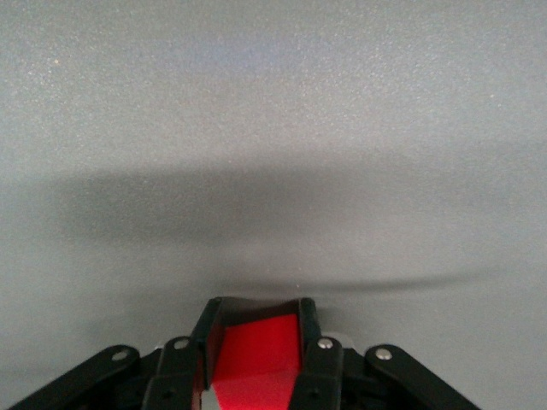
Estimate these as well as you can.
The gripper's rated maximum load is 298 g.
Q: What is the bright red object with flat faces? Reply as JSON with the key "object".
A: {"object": "block"}
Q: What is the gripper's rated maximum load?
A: 298 g
Q: distance camera the red cube at pixel (255, 359)
Use mm. Tell me briefly.
A: The red cube at pixel (255, 359) sits about 129 mm away.
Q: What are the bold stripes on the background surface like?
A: The surface has no bold stripes; it is plain with a fine speckle and soft shadows.
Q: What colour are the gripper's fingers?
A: Black
Q: please estimate depth for the spot at (445, 259)
Use mm. Tell me briefly.
A: Roughly 149 mm.
